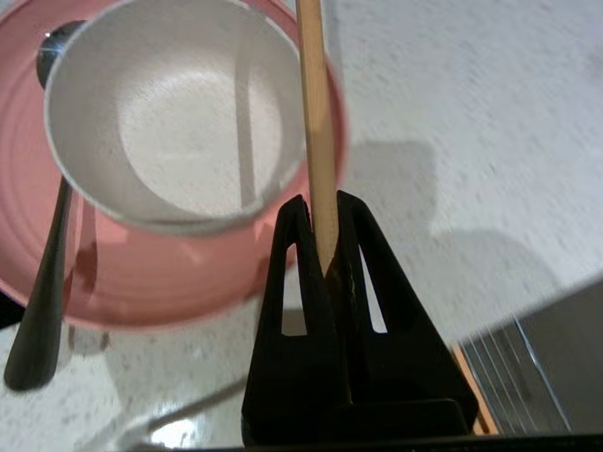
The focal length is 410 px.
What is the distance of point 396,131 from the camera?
0.25 meters

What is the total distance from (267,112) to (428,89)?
0.10 meters

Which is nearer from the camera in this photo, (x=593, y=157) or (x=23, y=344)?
(x=23, y=344)

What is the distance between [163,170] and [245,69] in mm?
73

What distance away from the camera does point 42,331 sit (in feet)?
0.56

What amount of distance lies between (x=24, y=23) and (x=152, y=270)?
151 millimetres

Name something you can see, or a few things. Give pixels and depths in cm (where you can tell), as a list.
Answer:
- metal spoon (45, 276)
- speckled white worktop (489, 125): 25.2 cm
- cream bowl (168, 119): 22.9 cm

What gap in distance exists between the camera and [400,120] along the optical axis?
25.0 centimetres

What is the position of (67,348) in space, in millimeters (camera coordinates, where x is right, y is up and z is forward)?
(-120, -63, 203)

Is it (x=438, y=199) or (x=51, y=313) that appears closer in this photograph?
(x=51, y=313)

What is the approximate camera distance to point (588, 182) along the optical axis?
0.808ft

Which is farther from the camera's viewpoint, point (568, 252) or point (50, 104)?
point (568, 252)

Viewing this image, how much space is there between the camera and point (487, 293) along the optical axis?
228 mm

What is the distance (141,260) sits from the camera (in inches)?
8.37

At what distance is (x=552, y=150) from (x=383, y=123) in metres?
0.10

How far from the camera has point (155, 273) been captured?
211mm

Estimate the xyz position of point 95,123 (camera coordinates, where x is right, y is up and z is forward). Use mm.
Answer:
(-106, 53, 206)

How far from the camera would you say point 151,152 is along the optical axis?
8.82 inches
